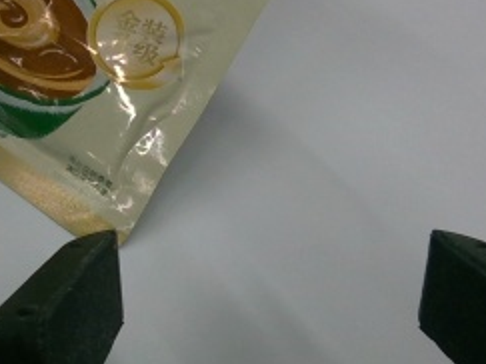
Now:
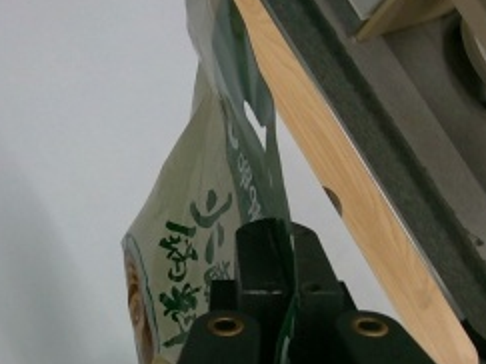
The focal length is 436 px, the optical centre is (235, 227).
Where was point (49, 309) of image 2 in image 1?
out of view
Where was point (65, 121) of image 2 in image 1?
[371, 58]
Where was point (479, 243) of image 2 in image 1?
out of view
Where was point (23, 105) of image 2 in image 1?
[302, 44]
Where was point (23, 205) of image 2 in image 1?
[387, 202]
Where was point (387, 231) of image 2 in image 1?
out of view
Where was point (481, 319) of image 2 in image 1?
out of view
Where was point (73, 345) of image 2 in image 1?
out of view
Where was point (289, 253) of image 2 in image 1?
on the gripper
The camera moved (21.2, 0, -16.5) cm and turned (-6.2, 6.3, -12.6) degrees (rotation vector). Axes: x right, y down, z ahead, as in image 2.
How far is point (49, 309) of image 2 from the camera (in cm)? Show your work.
Same point in image 1: out of view, so can't triangulate
Depth by eye ≈ 32.5 cm
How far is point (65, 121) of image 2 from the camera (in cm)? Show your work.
Same point in image 1: (371, 58)
Lens distortion: small
With the camera's turn undone = (371, 58) rotated by (6.2, -6.3, 12.6) degrees = (364, 38)
Shift in x = 364 - 65 = 299 px
Pixels from centre = 364 - 235 = 129 px
Depth = (focal length * move right - pixels from centre * move ahead) / shift = (436 * 21.2 - 129 * (-16.5)) / 299 = (9243.2 - (-2128.5)) / 299 = 11371.7 / 299 = 38.0 cm
